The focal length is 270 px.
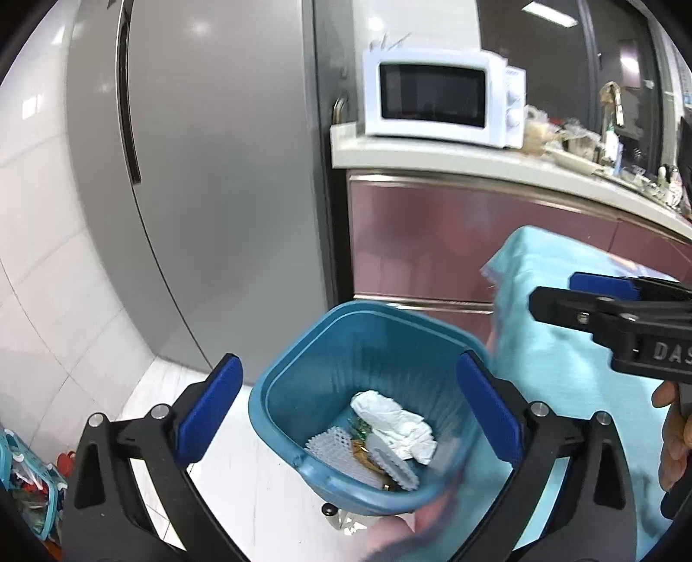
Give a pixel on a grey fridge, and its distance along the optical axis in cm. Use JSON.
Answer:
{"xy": [207, 172], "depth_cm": 45.5}

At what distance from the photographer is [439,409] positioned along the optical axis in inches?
11.78

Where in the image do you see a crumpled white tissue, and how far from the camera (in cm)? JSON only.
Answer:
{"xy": [393, 417], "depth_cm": 32.2}

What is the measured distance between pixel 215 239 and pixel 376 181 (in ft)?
1.216

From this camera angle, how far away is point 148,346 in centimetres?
96.5

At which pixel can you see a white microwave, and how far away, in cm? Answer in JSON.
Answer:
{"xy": [440, 95], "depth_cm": 51.8}

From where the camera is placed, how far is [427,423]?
1.053 feet

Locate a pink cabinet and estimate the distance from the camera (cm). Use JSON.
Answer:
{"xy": [432, 241], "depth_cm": 55.7}

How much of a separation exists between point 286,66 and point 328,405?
0.522 metres

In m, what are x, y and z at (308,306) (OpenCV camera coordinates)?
(-0.092, 0.062, 0.611)

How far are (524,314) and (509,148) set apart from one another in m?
0.630

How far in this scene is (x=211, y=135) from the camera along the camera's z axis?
0.410 metres

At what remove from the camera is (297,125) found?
1.279ft

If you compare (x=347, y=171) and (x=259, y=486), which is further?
(x=259, y=486)

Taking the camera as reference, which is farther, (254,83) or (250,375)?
(250,375)

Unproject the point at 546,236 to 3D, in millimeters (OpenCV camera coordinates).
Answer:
(306, -67, 328)

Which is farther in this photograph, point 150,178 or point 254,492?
point 254,492

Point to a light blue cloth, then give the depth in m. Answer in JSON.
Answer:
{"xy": [562, 337], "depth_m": 0.176}

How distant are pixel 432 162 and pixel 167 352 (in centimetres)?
117.0

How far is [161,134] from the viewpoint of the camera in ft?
1.347

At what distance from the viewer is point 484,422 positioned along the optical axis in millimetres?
79

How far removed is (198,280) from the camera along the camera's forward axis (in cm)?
62.8

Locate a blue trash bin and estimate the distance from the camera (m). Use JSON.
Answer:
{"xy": [302, 359], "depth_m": 0.267}
